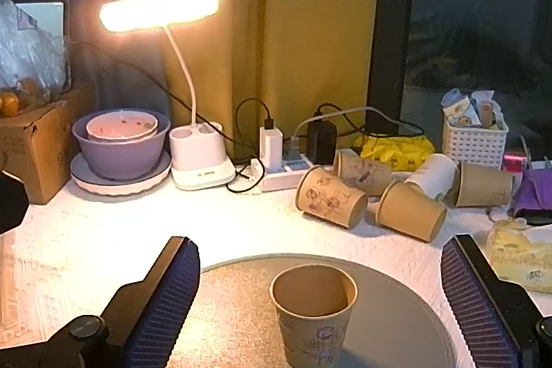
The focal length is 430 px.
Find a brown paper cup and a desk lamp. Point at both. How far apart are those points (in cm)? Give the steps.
Brown paper cup: at (324, 197), depth: about 57.6 cm
Desk lamp: at (199, 163), depth: about 69.1 cm
Gap across the image: about 20.7 cm
Depth gap = 69.1 - 57.6 = 11.5 cm
Total distance = sqrt(gap across the image^2 + depth gap^2) = sqrt(20.7^2 + 11.5^2) = 23.7 cm
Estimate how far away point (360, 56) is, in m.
0.696
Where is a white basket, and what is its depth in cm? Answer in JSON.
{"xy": [467, 144], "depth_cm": 65.3}
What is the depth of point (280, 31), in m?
0.668
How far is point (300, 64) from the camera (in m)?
0.693
